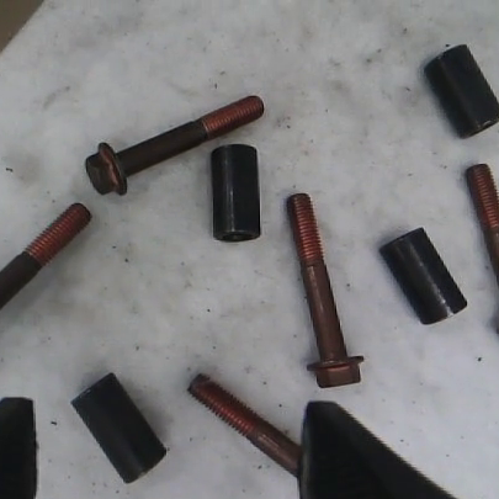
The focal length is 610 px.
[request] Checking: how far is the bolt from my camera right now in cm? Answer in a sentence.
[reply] It's about 21.3 cm away.
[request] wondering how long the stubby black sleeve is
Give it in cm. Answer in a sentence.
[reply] I'd say 3.3 cm.
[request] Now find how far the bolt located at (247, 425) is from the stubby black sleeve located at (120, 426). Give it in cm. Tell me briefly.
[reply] Approximately 4.5 cm.
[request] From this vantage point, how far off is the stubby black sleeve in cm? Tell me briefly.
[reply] 20.2 cm or so.
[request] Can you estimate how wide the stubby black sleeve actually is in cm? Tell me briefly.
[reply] Approximately 1.7 cm.
